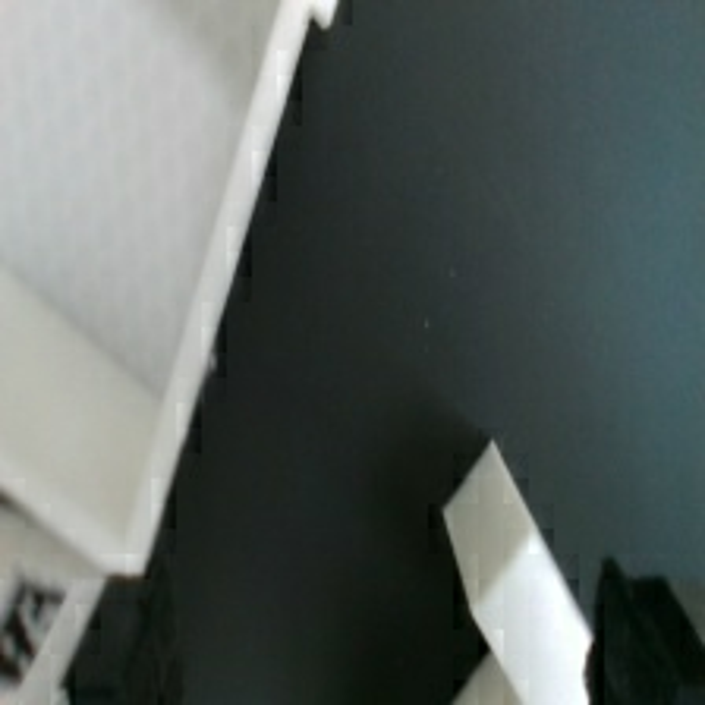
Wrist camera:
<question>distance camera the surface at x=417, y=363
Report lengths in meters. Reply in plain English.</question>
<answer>The camera is separated from the surface at x=417, y=363 by 0.15m.</answer>
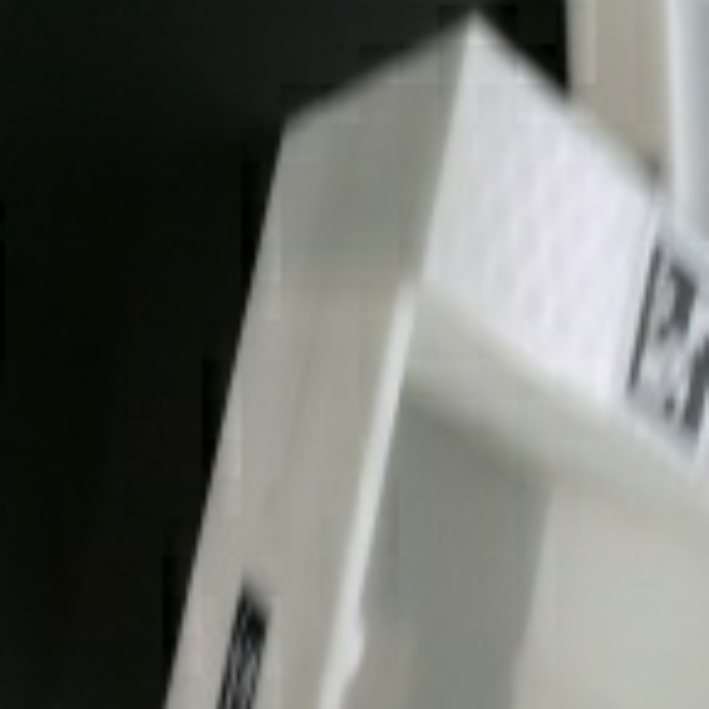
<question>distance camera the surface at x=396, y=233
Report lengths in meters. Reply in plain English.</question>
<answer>The camera is separated from the surface at x=396, y=233 by 0.14m.</answer>
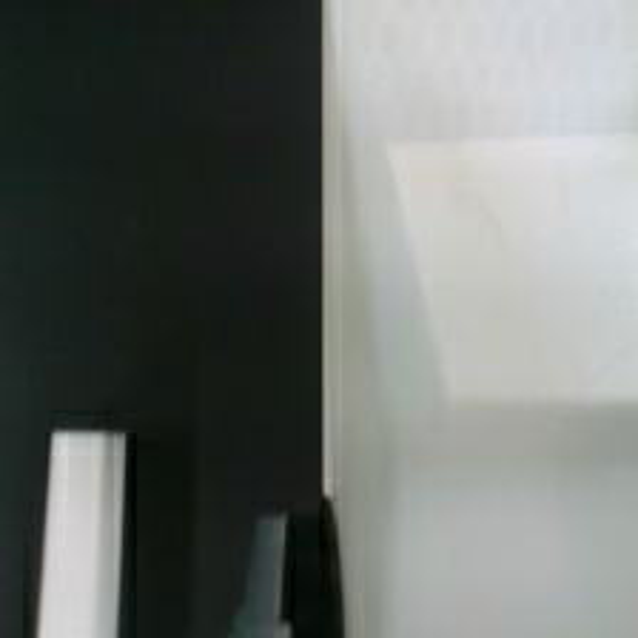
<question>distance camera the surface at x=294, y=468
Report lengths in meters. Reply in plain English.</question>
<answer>The camera is separated from the surface at x=294, y=468 by 0.22m.</answer>
